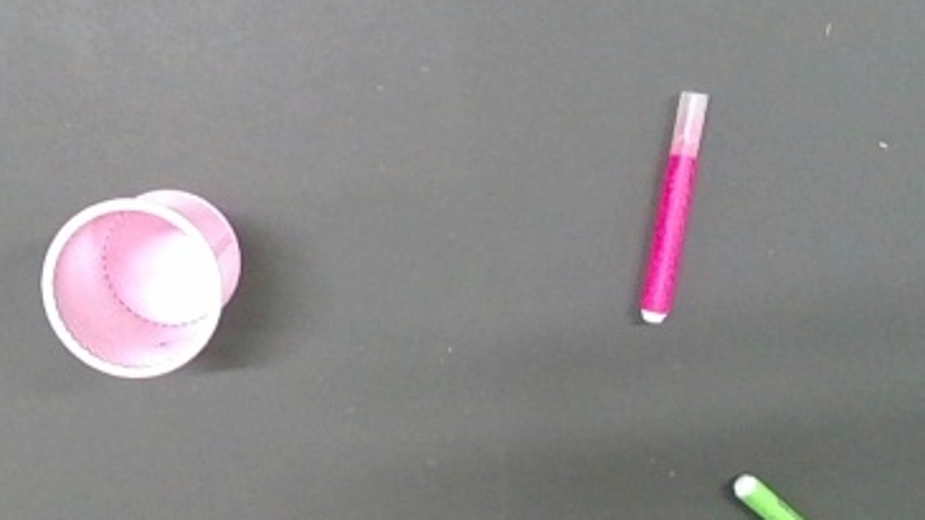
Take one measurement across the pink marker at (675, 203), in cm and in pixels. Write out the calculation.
Physical span: about 13.3 cm
Edge pixels: (653, 324), (696, 94)
Span in pixels = sqrt((696 - 653)^2 + (324 - 94)^2) = 234 px
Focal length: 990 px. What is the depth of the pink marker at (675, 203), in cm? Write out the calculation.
Depth = focal length * physical span / span in pixels = 990 * 13.3 / 234 = 56.3 cm
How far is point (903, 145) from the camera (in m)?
0.563
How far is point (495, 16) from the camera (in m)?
0.552
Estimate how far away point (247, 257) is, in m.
0.582
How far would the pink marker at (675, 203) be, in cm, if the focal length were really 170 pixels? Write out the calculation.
Depth = focal length * physical span / span in pixels = 170 * 13.3 / 234 = 9.7 cm
